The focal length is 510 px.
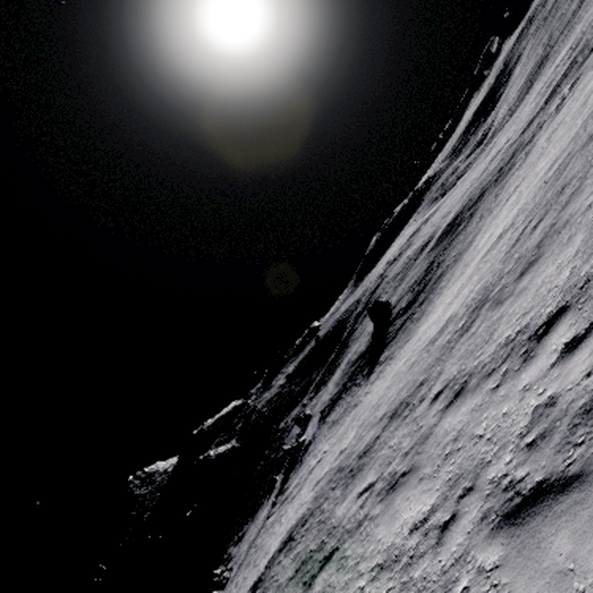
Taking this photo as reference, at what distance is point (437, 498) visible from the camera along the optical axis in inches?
231

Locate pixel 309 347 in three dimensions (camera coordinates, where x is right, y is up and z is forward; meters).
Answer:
(1.64, -6.43, 60.86)

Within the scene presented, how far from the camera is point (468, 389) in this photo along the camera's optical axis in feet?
24.8

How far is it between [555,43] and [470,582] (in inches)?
1720

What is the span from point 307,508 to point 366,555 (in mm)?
8566

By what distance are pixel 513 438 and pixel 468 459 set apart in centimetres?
87

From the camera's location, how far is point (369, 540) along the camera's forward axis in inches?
287

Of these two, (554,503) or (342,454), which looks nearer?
(554,503)

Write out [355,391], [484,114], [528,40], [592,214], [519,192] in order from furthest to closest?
[484,114] > [528,40] > [355,391] > [519,192] > [592,214]

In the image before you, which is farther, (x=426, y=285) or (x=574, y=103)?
(x=426, y=285)

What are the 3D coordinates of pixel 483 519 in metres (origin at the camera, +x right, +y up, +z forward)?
(1.75, -2.10, 4.53)

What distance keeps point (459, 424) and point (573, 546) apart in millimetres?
3725

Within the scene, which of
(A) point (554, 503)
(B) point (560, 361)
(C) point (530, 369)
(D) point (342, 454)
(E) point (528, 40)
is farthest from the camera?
(E) point (528, 40)

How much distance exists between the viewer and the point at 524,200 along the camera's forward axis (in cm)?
1532

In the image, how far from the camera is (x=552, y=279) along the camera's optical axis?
7276 mm

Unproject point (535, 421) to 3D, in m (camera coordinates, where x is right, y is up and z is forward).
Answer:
(2.35, -1.24, 4.86)

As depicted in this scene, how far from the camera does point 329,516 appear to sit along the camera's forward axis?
1112 centimetres

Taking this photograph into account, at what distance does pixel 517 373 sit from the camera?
611 cm

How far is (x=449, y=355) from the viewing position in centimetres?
1035

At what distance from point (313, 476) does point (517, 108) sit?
1311 inches

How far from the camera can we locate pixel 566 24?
3843cm

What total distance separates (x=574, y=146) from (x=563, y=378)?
9.50 meters

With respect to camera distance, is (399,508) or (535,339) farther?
(399,508)
